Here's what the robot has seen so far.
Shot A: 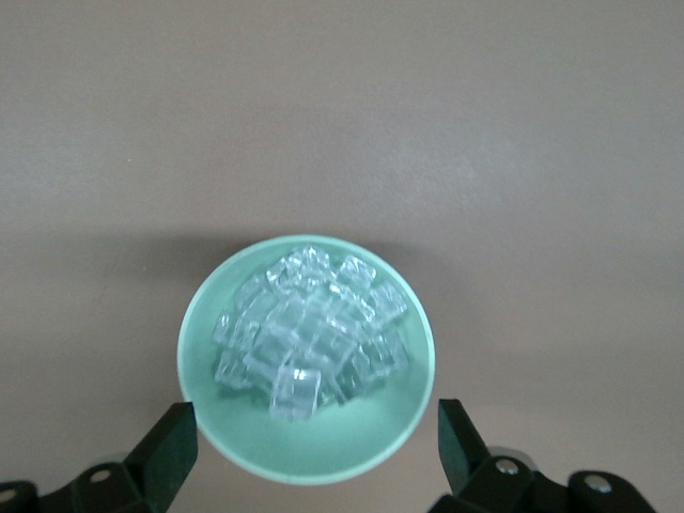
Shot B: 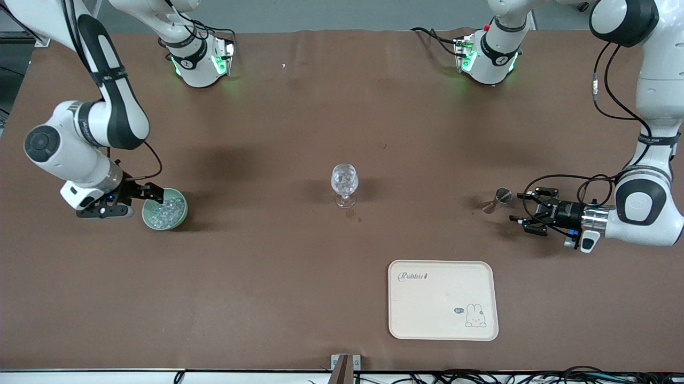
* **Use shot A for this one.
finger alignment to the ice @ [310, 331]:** Left by 8 millimetres / up by 9 millimetres.
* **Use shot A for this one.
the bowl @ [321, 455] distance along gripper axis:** 62 millimetres.
